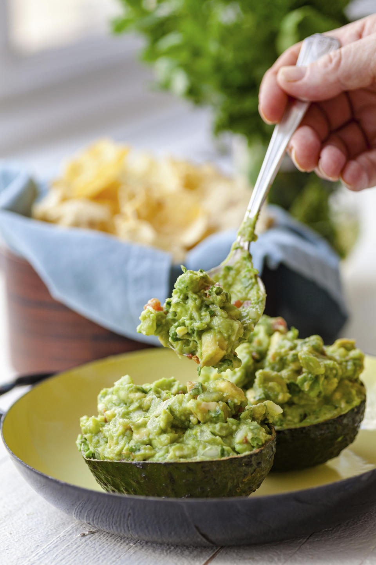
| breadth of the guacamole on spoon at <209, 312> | 5.7 cm |
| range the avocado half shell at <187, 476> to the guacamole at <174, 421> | 3.2 cm |
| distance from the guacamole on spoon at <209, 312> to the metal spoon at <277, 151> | 14.7 cm |
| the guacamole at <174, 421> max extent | 9.8 cm |
